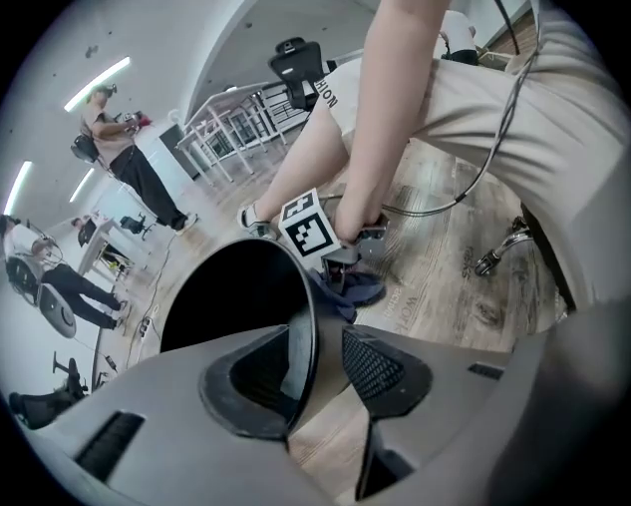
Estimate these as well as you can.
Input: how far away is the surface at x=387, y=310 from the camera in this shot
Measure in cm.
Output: 29.3
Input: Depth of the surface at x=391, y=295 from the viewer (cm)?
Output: 30.7
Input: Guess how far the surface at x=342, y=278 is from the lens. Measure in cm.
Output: 25.9
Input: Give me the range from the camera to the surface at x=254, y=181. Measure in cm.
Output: 115.0
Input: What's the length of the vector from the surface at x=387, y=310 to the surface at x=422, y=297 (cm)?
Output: 8.2
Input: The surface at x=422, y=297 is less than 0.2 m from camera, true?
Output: no
